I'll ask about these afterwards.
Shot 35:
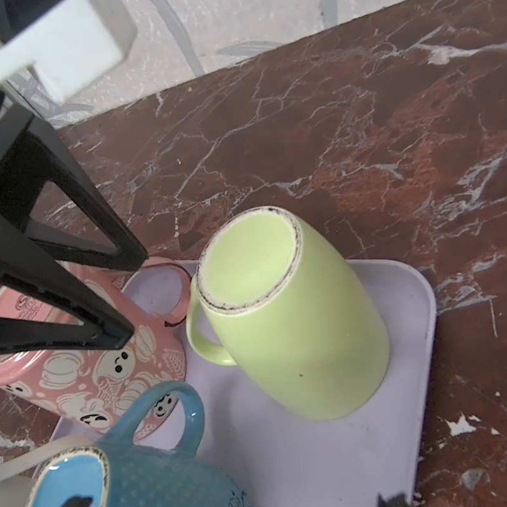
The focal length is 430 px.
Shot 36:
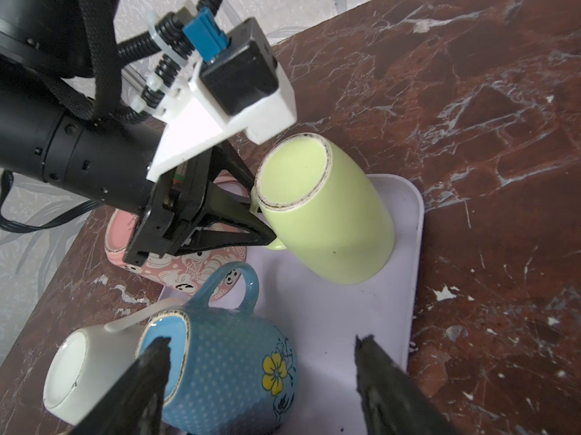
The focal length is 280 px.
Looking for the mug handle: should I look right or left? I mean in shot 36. Left
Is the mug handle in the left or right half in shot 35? Left
